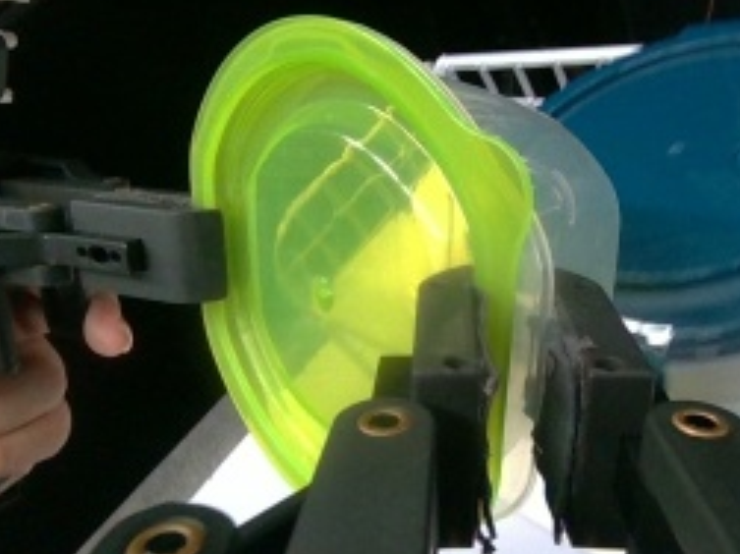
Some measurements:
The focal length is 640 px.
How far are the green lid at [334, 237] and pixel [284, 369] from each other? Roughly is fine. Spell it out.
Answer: Fifty-three millimetres
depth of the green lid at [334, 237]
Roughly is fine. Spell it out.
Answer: One hundred forty-nine millimetres
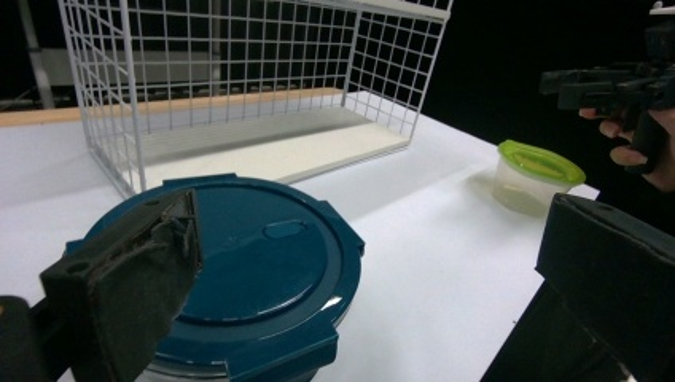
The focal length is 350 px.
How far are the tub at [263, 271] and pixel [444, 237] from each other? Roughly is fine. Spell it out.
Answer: Two hundred thirty-three millimetres
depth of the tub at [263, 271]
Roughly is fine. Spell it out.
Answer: One hundred eighty-two millimetres
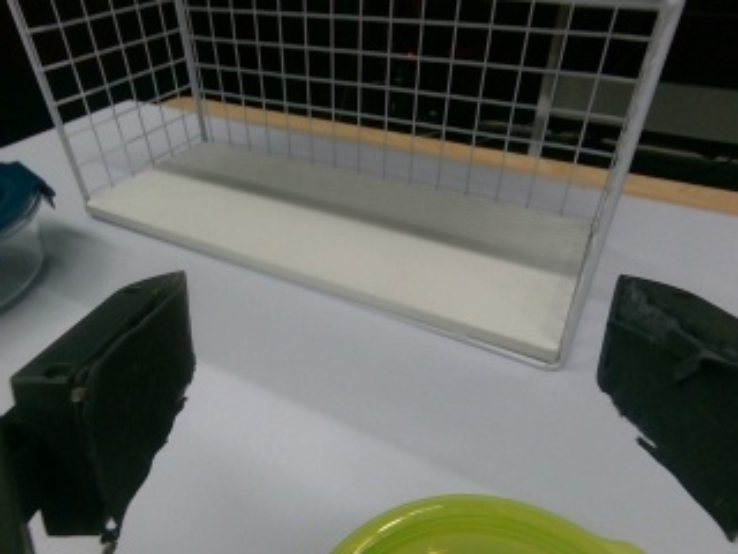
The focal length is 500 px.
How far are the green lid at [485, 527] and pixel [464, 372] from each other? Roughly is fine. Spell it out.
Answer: One hundred thirteen millimetres
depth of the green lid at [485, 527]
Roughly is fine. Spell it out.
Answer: One hundred eighty-two millimetres
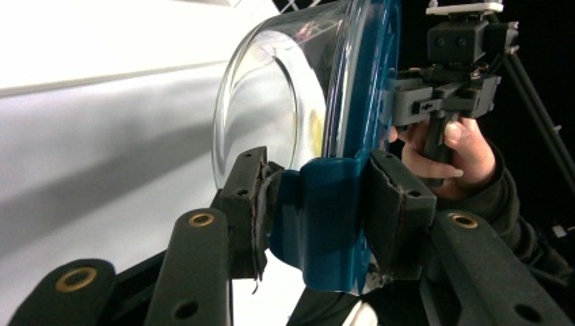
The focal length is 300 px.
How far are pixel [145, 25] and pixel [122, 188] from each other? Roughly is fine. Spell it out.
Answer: One hundred fifty-nine millimetres
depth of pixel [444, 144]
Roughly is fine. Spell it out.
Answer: Two hundred sixty-nine millimetres
